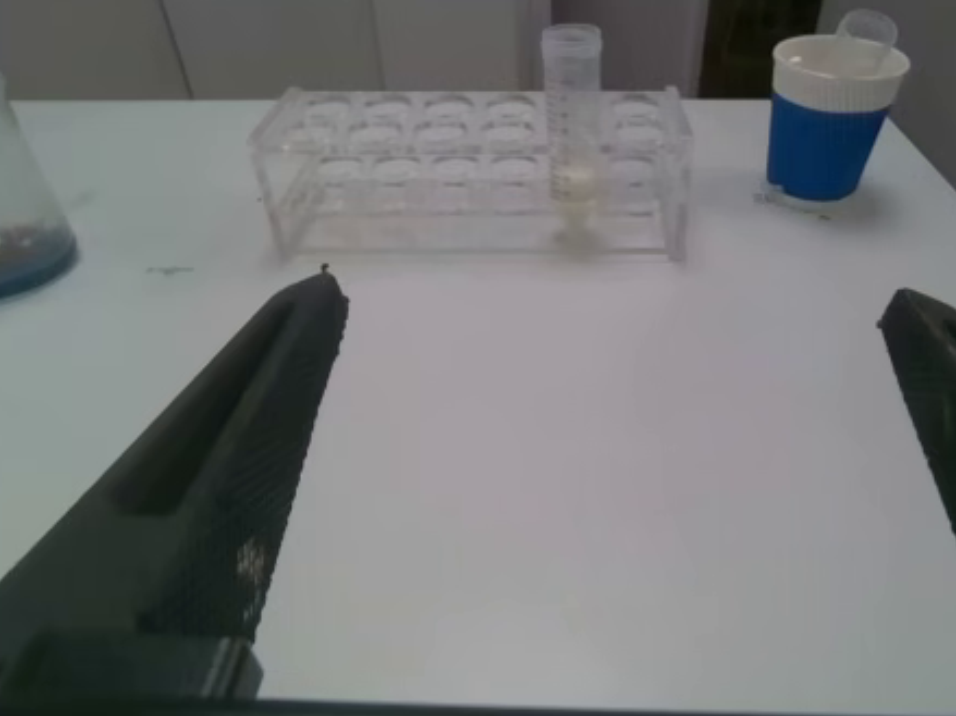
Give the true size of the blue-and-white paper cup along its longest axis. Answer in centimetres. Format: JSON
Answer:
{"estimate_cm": 9.9}
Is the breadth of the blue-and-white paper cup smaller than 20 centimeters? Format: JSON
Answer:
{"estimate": true}
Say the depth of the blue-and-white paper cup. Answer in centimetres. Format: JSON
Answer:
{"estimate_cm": 43.2}
